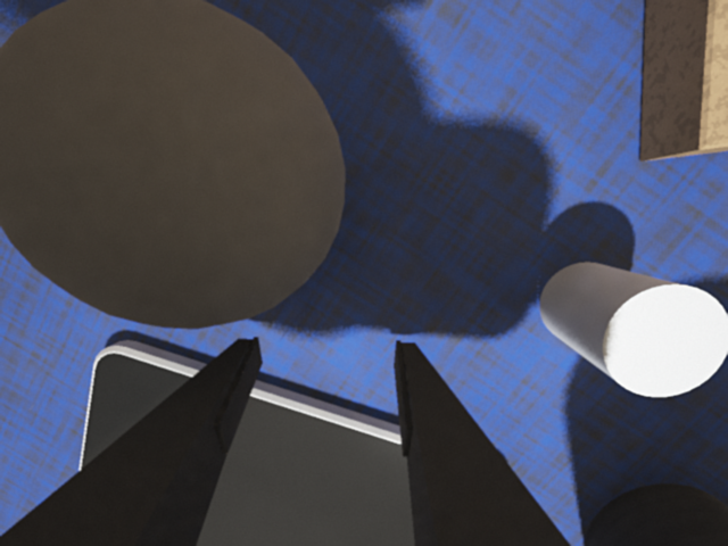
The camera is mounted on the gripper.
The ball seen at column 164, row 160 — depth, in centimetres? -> 4.4
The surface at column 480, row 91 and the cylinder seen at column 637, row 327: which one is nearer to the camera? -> cylinder seen at column 637, row 327
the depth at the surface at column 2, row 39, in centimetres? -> 10.5
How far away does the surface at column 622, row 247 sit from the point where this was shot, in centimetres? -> 10.2
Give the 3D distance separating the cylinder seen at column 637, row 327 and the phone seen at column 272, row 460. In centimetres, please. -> 11.8
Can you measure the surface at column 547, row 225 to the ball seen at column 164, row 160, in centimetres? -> 10.3
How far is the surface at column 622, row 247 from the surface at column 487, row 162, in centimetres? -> 5.1
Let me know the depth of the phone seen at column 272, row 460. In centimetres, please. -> 11.7
